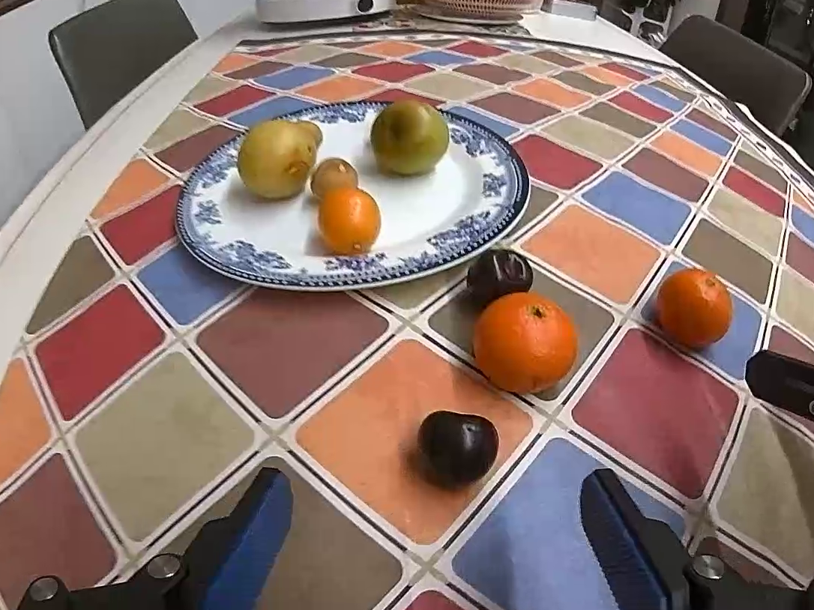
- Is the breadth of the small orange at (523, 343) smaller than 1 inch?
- no
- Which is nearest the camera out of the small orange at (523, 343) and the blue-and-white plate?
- the small orange
